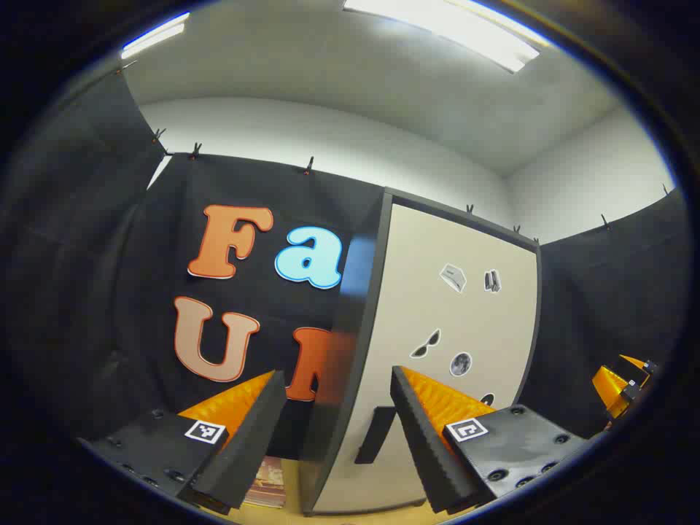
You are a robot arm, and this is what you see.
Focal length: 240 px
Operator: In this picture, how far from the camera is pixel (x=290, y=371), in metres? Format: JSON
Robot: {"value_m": 0.646}
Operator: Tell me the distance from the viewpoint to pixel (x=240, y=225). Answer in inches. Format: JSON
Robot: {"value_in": 30.3}
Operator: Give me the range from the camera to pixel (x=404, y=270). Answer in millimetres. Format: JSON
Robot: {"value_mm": 334}
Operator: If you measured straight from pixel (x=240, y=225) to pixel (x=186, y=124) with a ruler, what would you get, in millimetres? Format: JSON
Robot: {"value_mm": 1617}
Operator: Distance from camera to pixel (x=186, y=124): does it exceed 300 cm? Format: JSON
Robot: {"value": false}
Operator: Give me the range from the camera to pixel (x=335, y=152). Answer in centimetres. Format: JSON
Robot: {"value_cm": 146.1}
